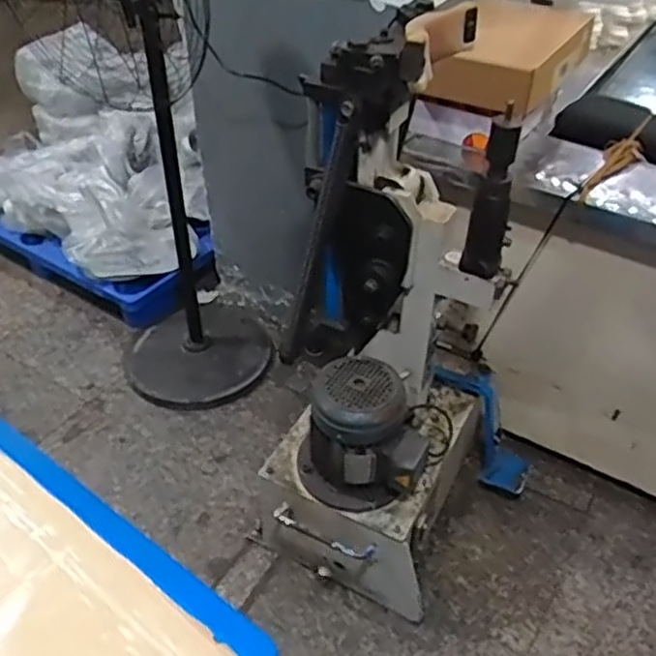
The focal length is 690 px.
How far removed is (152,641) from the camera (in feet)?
1.811

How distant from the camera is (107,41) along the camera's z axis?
132.9 centimetres

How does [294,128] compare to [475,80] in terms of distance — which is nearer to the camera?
[475,80]

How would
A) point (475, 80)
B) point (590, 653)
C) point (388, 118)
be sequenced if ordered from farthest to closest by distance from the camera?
point (590, 653) > point (475, 80) > point (388, 118)

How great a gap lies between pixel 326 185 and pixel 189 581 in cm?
61.1

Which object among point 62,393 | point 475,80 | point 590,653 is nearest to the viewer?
point 475,80

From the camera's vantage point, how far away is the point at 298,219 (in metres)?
1.714

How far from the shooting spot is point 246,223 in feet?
6.007

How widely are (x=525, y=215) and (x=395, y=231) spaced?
35.1 cm

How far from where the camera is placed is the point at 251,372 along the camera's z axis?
1784 mm

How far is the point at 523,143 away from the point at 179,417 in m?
1.015

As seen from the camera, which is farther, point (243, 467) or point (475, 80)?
point (243, 467)

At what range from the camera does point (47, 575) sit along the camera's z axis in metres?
0.590

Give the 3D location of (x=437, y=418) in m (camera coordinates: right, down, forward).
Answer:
(0.219, 0.180, 1.371)

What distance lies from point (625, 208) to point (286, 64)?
75.1 centimetres

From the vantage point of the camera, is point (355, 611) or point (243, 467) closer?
point (355, 611)

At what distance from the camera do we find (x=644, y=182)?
1273 millimetres

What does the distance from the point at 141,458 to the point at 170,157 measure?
687 millimetres

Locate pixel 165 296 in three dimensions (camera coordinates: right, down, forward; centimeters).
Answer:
(-44.4, -8.6, 188.6)

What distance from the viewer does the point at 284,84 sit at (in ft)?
4.870

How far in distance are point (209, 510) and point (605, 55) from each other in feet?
4.873

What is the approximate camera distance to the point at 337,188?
3.561 feet

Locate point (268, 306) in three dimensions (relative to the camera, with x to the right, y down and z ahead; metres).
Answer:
(-0.168, -0.061, 1.942)
